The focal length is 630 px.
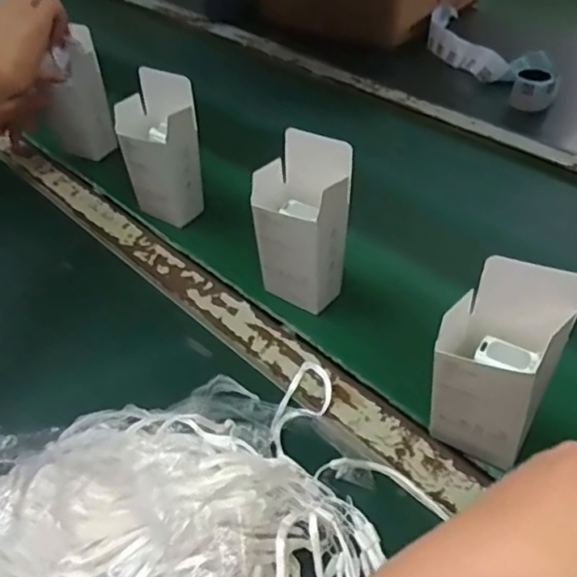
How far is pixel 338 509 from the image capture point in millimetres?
403

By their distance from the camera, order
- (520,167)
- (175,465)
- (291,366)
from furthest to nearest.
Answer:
(520,167) → (291,366) → (175,465)

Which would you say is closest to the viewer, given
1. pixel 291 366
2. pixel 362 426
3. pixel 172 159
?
pixel 362 426

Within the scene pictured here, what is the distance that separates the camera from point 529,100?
0.827 m

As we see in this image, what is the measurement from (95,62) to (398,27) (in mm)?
520

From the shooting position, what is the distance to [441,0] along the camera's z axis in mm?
1059

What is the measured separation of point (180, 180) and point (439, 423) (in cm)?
36.4

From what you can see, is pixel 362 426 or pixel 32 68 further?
pixel 32 68

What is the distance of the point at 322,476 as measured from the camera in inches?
17.25

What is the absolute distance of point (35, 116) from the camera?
78.7 cm

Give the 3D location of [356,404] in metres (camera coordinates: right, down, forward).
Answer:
(0.052, 0.089, 0.483)

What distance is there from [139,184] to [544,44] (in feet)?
5.313

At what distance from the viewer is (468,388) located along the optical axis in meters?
0.413

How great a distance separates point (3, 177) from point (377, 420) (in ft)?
1.774

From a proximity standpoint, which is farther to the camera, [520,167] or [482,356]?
[520,167]

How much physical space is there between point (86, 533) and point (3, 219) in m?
0.496

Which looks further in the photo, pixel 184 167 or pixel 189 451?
pixel 184 167

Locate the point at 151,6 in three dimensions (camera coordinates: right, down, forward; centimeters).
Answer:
(-26.6, -54.9, 121.5)

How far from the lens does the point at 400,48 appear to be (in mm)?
1045

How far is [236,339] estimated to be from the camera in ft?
1.761

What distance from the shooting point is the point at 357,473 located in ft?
1.434

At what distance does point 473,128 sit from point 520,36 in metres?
1.222

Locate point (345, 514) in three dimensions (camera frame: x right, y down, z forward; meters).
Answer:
(0.037, 0.145, 0.402)
